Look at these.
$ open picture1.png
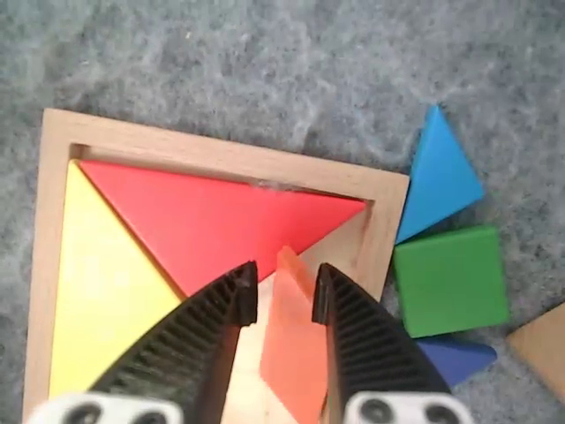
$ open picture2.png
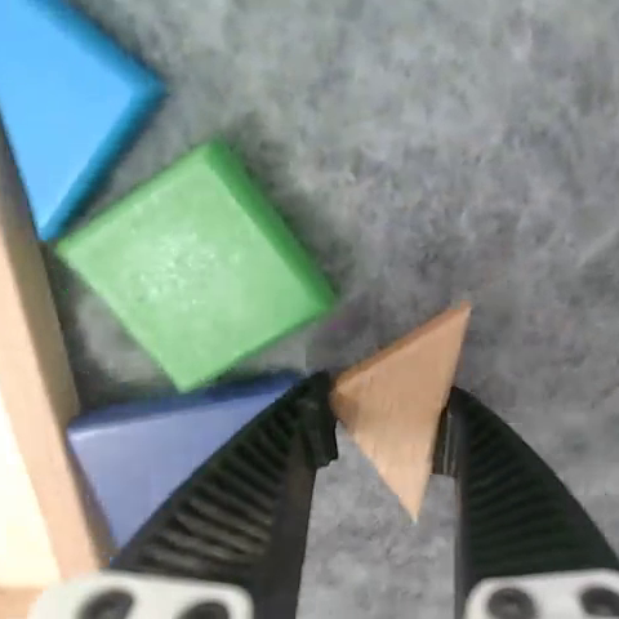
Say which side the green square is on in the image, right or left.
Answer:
left
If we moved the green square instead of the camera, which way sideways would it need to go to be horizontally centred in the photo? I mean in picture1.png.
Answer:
left
